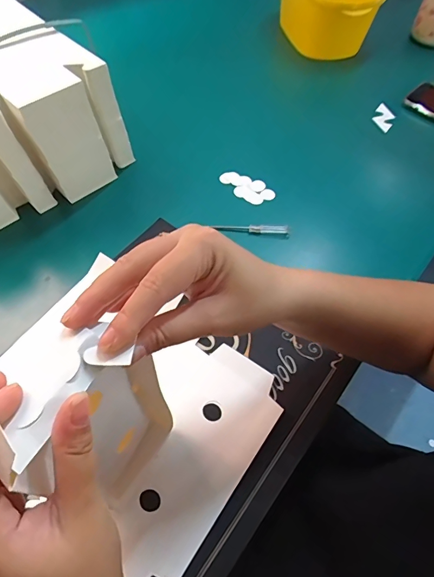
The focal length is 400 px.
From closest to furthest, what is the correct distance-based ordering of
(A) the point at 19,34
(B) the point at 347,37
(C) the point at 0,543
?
(C) the point at 0,543 → (A) the point at 19,34 → (B) the point at 347,37

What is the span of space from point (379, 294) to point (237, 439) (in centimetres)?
18.4

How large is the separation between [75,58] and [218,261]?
14.31 inches

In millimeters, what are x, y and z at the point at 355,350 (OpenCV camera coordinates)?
(120, 55, 352)

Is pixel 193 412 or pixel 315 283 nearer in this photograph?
pixel 315 283

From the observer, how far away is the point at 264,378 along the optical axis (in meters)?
0.41

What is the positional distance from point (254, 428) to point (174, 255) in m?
0.23

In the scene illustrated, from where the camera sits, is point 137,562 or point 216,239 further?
point 137,562

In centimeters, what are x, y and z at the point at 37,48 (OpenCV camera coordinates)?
(-20.7, -27.4, 46.1)

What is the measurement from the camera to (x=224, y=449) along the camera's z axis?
1.215ft

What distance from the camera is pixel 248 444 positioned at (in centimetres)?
37.4

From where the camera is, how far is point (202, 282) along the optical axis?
0.24 meters

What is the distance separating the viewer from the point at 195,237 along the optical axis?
0.23m

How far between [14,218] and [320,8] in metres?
0.62

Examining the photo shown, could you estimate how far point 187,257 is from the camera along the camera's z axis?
226mm

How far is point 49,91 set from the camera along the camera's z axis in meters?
0.42

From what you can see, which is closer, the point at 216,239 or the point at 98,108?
the point at 216,239

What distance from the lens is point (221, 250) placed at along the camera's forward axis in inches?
9.20

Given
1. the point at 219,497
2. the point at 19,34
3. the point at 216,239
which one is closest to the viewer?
the point at 216,239

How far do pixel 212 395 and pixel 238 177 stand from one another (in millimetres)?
314

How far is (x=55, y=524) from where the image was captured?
192 mm

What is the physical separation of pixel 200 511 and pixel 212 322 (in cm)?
20.4

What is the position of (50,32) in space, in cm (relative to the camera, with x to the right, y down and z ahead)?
(-20.2, -30.9, 48.7)
